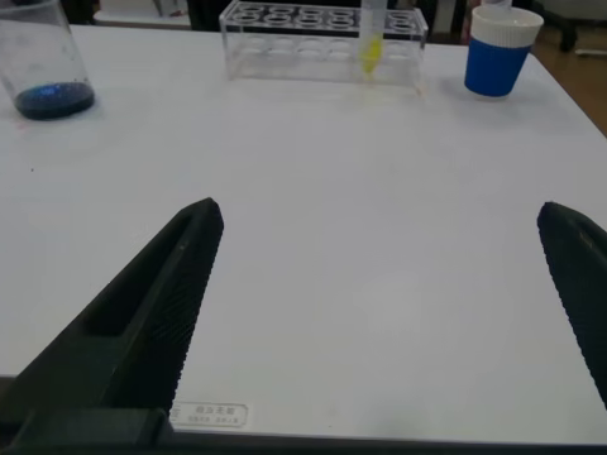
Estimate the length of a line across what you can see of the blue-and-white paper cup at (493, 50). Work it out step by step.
Physical size ≈ 6.2 cm
Endpoints: (469, 48), (526, 54)
Size in pixels = sqrt((526 - 469)^2 + (54 - 48)^2) = 57 px
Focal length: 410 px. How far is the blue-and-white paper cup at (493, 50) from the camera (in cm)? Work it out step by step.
Distance from the camera = focal length * physical size / size in pixels = 410 * 6.2 / 57 = 44.6 cm
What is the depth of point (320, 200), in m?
0.345
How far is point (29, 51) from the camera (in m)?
0.374
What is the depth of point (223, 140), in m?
0.406
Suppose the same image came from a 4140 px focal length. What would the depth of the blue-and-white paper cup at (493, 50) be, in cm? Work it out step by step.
Distance from the camera = focal length * physical size / size in pixels = 4140 * 6.2 / 57 = 450.3 cm
